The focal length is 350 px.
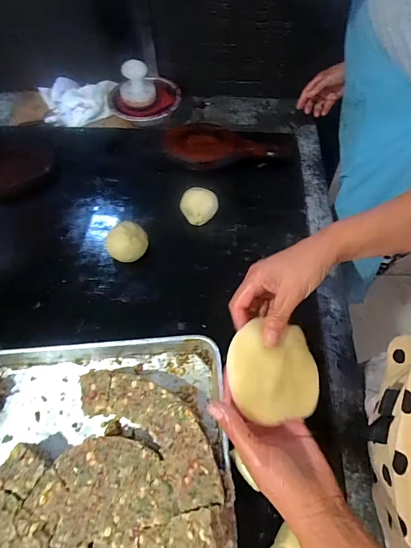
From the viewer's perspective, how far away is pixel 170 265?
0.661 meters

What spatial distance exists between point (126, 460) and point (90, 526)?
72 millimetres

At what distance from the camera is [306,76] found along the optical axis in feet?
3.038

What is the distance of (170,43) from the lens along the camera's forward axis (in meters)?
0.847

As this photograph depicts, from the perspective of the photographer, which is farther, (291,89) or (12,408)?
(291,89)

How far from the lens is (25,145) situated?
800mm

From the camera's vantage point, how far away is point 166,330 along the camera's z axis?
1.977 feet

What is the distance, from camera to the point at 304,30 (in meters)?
0.766

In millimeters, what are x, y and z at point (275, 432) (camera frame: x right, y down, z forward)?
(72, 159, 370)

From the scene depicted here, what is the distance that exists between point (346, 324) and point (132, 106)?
690mm

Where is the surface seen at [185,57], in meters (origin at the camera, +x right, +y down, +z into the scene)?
(-0.054, -0.590, 0.887)

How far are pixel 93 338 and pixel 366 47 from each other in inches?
26.38

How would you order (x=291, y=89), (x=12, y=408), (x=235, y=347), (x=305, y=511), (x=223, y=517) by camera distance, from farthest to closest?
(x=291, y=89), (x=12, y=408), (x=223, y=517), (x=235, y=347), (x=305, y=511)

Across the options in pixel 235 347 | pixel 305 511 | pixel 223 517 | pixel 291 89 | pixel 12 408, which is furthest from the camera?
pixel 291 89

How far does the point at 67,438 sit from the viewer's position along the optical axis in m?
0.530

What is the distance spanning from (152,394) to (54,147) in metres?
0.625

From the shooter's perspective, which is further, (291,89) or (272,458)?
(291,89)

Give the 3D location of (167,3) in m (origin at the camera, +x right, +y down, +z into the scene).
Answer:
(-0.088, -0.620, 0.735)

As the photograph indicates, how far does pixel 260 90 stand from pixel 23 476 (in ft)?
3.380

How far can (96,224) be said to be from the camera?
698 millimetres

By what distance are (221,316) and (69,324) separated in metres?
0.257

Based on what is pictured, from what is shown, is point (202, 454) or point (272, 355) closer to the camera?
point (272, 355)

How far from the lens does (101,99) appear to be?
0.873 meters
